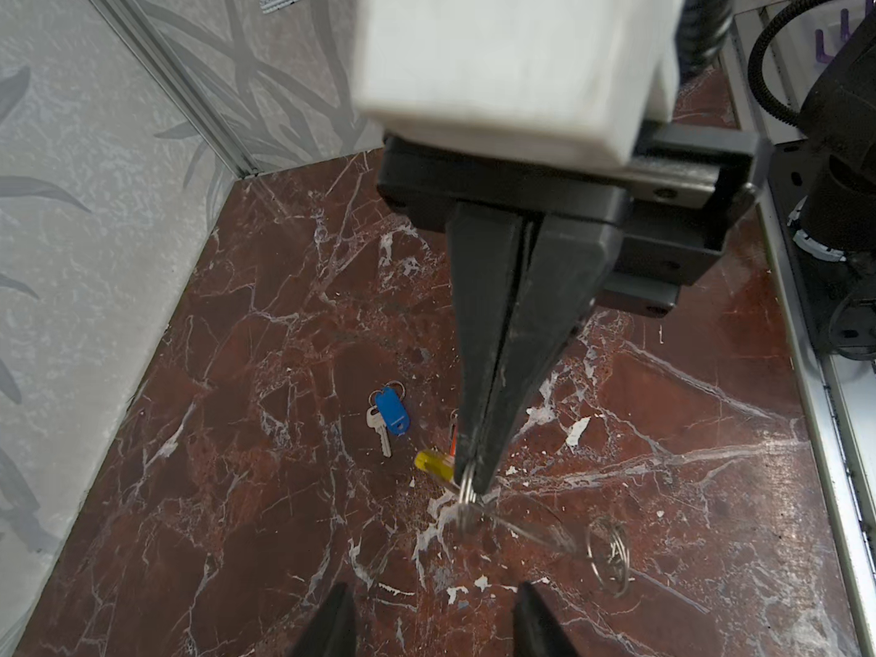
what sideways move puts the gripper in line with the blue-tagged key at x=391, y=417? -> Left by 3.6 cm.
In gripper-forward terms, how far away is the blue-tagged key at x=391, y=417 from the tips? -> Approximately 27.3 cm.
